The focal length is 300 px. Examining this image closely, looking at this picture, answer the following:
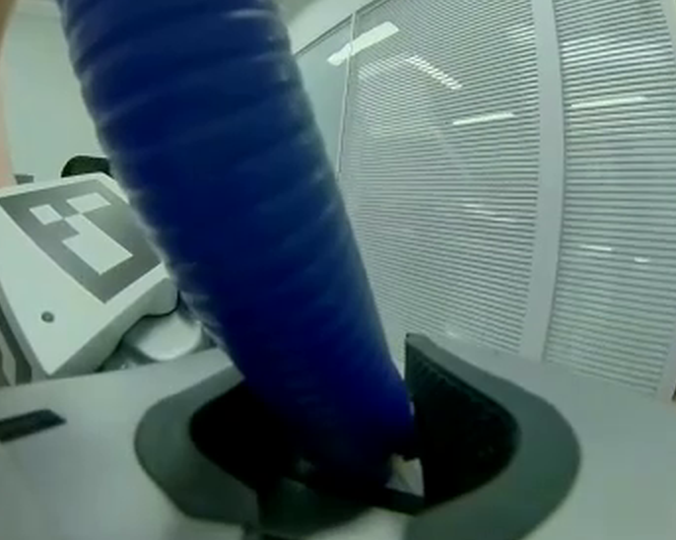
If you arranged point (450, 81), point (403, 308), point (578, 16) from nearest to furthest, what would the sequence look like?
point (578, 16) < point (450, 81) < point (403, 308)

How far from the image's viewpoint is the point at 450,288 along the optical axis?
1.22 metres

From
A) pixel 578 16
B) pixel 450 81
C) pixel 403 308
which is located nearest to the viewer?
pixel 578 16

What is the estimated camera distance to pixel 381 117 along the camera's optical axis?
4.846ft

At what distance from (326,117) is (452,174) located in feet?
3.82

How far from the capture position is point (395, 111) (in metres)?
1.39

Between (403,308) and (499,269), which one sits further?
(403,308)

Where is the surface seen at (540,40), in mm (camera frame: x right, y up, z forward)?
(761, 808, 734)

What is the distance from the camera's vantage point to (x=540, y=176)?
85.3 cm

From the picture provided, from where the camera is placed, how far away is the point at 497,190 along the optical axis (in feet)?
3.29

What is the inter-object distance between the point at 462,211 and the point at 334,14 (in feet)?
6.33

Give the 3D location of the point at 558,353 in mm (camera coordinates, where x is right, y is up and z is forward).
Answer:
(714, -314, 861)

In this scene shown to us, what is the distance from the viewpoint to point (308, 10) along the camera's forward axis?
82.19 inches

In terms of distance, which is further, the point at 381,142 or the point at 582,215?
the point at 381,142

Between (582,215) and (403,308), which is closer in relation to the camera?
(582,215)

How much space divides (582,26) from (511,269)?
36.36 inches

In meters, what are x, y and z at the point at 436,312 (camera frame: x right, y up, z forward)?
(0.424, -0.195, 1.284)

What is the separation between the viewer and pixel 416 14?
118.1 cm

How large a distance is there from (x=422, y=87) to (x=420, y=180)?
0.48m

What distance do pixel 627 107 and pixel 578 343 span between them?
0.77 m

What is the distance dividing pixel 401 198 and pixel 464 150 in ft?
1.32

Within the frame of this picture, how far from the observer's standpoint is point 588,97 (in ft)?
2.18

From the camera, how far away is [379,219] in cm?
155.0
